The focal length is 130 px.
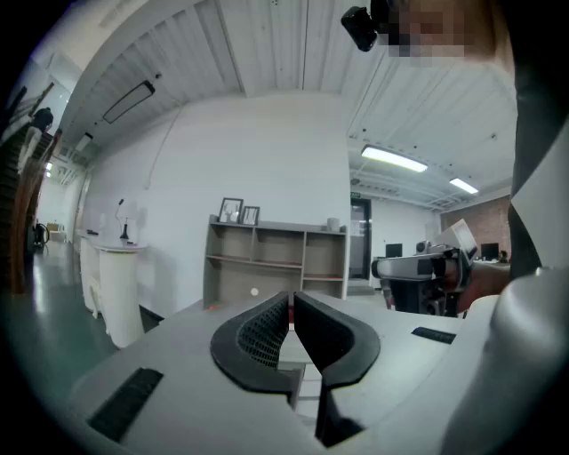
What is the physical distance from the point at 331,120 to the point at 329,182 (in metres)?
0.70

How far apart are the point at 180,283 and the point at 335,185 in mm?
1463

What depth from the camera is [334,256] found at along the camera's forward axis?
0.89 m

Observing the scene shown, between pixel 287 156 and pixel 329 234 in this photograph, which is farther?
pixel 287 156

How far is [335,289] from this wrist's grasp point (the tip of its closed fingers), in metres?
0.88

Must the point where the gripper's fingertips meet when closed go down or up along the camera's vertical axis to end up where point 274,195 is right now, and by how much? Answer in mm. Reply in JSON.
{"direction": "up", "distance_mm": 277}

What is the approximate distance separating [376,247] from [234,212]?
3709 millimetres

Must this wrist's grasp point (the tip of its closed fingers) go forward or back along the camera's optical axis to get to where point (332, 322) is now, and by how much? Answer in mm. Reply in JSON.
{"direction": "back", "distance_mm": 46}

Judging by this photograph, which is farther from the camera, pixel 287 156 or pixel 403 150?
pixel 403 150

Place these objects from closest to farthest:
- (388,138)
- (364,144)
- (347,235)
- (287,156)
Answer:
(347,235) → (287,156) → (388,138) → (364,144)

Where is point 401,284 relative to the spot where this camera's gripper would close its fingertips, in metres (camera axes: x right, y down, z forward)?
(0.148, 0.027, 0.034)

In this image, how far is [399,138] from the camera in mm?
1506

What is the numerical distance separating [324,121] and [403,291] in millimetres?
1438

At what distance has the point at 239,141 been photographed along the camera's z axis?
1033 millimetres

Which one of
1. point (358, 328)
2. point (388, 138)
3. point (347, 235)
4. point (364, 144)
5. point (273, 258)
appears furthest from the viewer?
point (364, 144)

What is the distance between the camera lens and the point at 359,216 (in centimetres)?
343.6

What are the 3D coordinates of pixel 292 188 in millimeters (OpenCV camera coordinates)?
(37, -277, 958)

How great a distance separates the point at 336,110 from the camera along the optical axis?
1075 millimetres

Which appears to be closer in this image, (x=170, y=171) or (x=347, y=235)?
(x=347, y=235)

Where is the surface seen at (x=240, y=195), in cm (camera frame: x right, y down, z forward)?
(-35.4, -23.8, 95.9)

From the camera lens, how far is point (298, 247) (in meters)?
0.91

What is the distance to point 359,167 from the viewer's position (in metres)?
2.42

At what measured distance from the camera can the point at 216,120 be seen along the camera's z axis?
3.572 ft

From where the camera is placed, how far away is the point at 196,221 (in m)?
0.94

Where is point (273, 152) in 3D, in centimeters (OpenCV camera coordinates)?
(-11.8, -60.6, 100.8)

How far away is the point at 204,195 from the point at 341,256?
43.69 inches

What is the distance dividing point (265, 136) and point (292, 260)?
1056 mm
